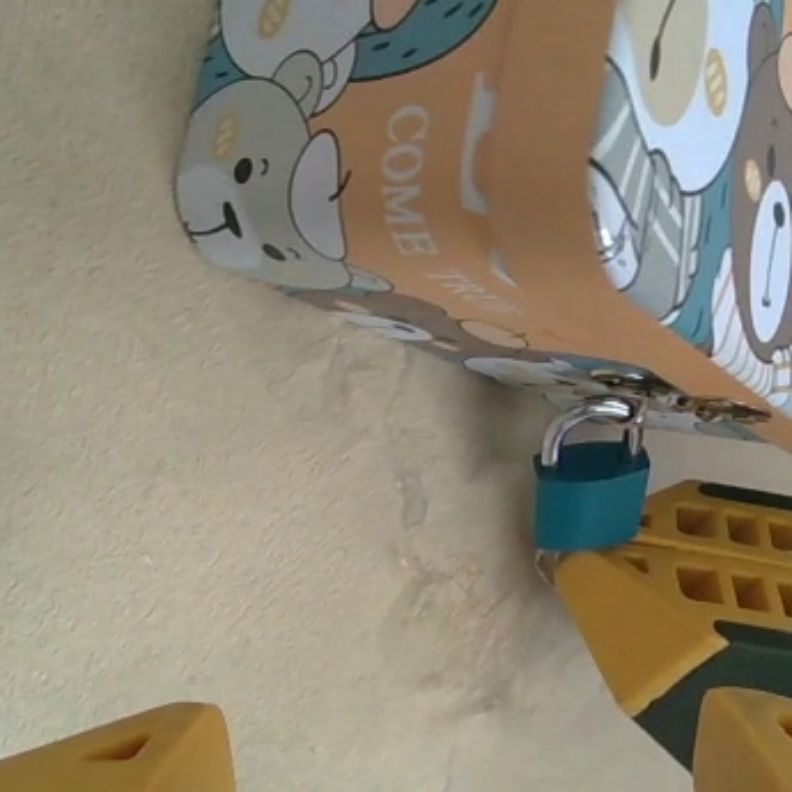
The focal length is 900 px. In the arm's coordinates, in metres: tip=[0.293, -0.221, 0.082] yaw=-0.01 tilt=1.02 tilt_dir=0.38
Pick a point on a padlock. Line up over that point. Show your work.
Padlock: pixel (591, 483)
Going straight down, the gripper lands at: (73, 608)
Error right in the picture ≈ 0.101 m
Error up in the picture ≈ 0.006 m
Picture right, in the arm's axes = (cos(yaw), sin(yaw)) = (cos(-0.01), sin(-0.01)) = (1.000, -0.010)
Picture up, in the arm's axes = (-sin(yaw), cos(yaw)) = (0.010, 1.000)
Move = error right × picture right + error up × picture up = 0.101 × (1.000, -0.010) + 0.006 × (0.010, 1.000) = (0.101, 0.005) m
Target = tip + move = (0.293, -0.221) + (0.101, 0.005) = (0.394, -0.216) m
Distance to move = √(0.101² + 0.005²) = 0.101 m
Lined up already (within 0.02 m)? 0.101 ≥ 0.02, so no
